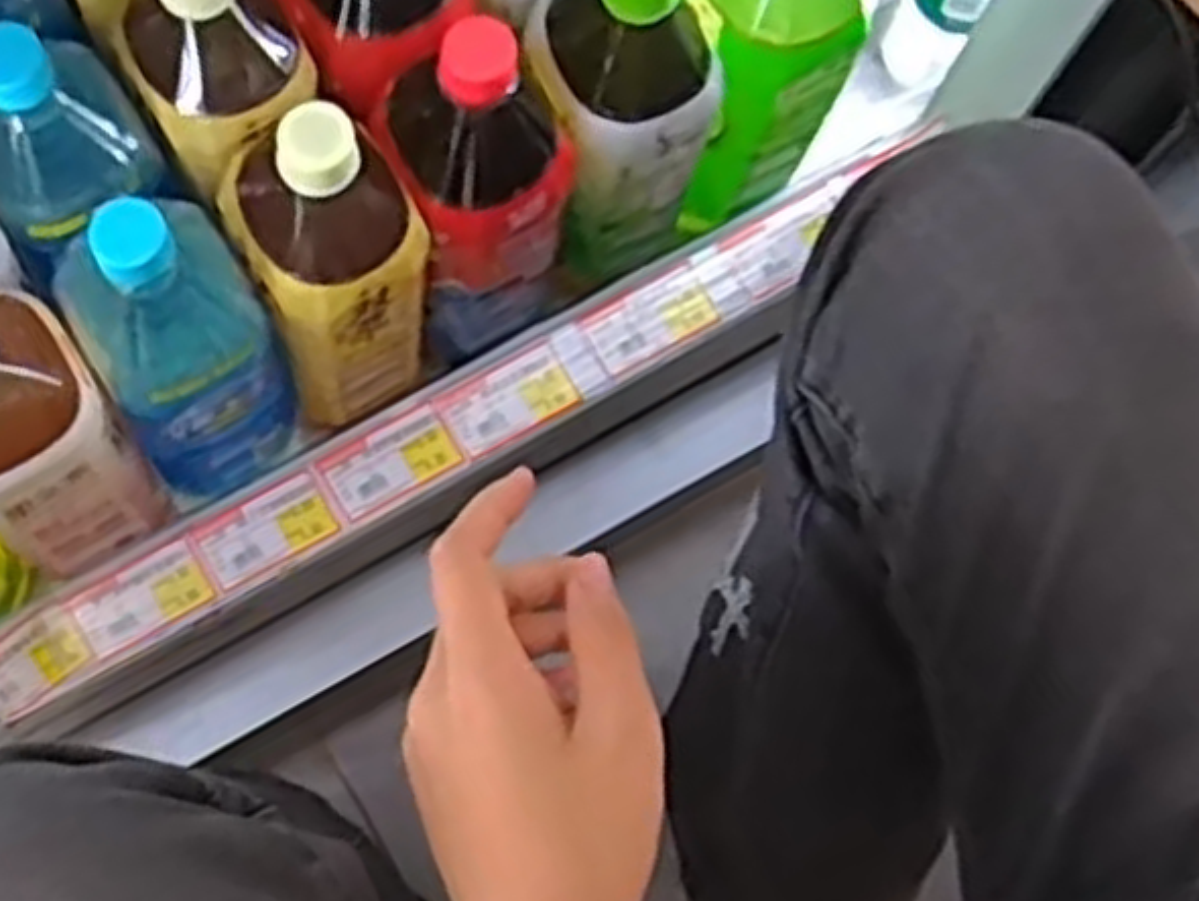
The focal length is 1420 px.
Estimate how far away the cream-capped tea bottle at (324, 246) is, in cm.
64.4
